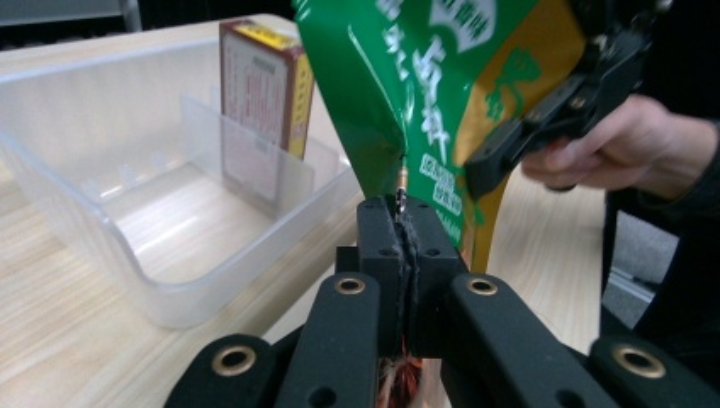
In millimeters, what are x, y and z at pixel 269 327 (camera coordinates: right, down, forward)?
(-54, 72, 216)

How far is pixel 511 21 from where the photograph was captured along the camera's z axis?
16.5 centimetres

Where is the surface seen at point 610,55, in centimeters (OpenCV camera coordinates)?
(12.9, -7.7, 18.9)

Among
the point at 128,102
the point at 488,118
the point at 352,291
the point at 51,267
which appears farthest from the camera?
the point at 128,102

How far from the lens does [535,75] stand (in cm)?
18.3

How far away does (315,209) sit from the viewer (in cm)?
25.0

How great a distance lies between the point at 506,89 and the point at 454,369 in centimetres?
14.9

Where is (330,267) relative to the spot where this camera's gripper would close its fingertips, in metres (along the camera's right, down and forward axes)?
(-0.031, 0.037, 0.145)

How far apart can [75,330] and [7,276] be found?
56 millimetres

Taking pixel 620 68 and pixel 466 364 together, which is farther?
pixel 620 68

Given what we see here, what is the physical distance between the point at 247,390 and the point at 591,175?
26.8cm

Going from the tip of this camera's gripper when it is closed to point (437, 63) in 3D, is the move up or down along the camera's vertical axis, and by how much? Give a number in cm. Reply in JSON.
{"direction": "up", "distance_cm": 6.6}

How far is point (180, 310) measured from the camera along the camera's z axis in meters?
0.18

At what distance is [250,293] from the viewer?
230 millimetres

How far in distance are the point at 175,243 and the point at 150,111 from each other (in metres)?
0.10

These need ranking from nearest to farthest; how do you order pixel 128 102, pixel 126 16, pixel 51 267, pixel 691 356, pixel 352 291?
pixel 352 291 < pixel 51 267 < pixel 128 102 < pixel 691 356 < pixel 126 16

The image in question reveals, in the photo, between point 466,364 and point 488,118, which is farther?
point 488,118

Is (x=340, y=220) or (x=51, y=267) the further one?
(x=340, y=220)

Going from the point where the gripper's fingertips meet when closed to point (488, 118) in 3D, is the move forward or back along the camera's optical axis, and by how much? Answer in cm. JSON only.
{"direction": "forward", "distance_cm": 6.6}

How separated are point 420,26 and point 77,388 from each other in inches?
8.81

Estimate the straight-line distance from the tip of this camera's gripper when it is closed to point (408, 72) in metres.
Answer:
0.07

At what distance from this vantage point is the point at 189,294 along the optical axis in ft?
0.57

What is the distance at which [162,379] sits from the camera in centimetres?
18.3

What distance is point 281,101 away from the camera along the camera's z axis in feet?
0.72

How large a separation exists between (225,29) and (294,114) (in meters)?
0.06

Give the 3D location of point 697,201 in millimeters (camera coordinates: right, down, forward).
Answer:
(234, -2, 254)

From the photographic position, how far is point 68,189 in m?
0.14
